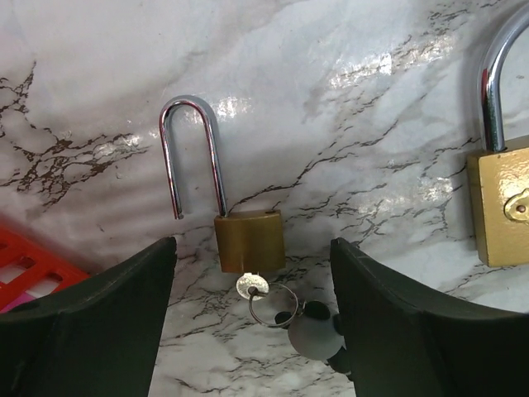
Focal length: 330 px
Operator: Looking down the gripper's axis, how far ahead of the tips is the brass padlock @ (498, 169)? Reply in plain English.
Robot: Roughly 0.3 inches ahead of the tips.
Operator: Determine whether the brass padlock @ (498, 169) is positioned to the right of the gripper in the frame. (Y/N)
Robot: Y
